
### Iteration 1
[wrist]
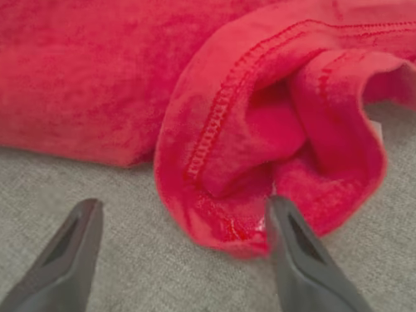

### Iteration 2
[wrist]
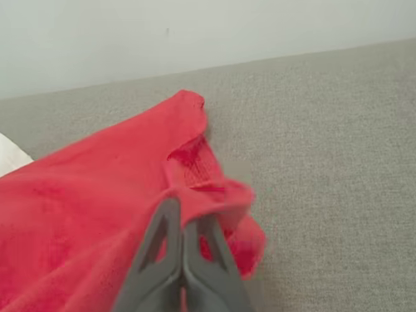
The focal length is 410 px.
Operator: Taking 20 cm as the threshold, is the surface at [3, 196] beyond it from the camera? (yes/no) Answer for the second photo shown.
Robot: yes
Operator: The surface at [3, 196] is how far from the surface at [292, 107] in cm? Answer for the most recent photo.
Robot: roughly 25.0 cm
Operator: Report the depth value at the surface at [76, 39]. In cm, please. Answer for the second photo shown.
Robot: roughly 66.2 cm
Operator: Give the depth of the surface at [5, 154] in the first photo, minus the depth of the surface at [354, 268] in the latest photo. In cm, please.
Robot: -7.1 cm
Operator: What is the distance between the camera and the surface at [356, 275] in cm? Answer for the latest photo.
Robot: roughly 22.8 cm
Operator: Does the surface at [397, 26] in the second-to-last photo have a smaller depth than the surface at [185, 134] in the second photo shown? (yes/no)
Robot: yes
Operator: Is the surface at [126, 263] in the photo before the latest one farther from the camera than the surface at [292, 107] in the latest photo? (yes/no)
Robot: no
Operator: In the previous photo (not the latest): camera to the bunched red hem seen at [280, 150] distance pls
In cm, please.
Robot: roughly 13.1 cm
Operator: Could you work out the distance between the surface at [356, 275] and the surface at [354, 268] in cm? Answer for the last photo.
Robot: roughly 0.5 cm
